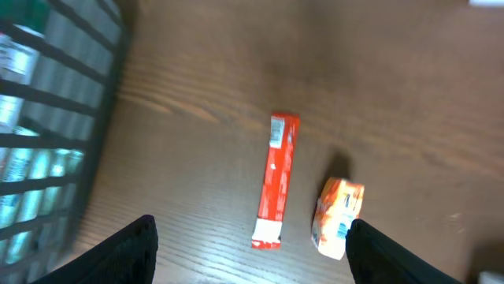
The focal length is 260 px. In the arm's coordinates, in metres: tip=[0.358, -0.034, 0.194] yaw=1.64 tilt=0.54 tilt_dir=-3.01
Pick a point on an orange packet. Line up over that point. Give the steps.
Orange packet: at (340, 200)
Going straight down, the gripper lands at: (258, 185)
Error right in the picture ≈ 0.081 m
Error up in the picture ≈ -0.009 m
Picture right, in the arm's axes = (cos(yaw), sin(yaw)) = (cos(1.64), sin(1.64)) = (-0.069, 0.998)
Picture up, in the arm's axes = (-sin(yaw), cos(yaw)) = (-0.998, -0.069)
Move = error right × picture right + error up × picture up = 0.081 × (-0.069, 0.998) + (-0.009) × (-0.998, -0.069) = (0.003, 0.081) m
Target = tip + move = (0.358, -0.034) + (0.003, 0.081) = (0.361, 0.047) m
Distance to move = √(0.003² + 0.081²) = 0.081 m
Lined up to begin with (within 0.02 m)? 0.081 ≥ 0.02, so no
